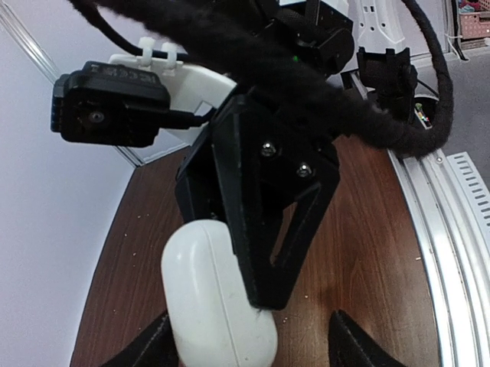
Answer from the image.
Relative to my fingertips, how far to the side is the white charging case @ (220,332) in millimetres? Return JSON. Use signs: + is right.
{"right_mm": -11}
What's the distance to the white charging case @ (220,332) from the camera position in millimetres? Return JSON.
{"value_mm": 75}
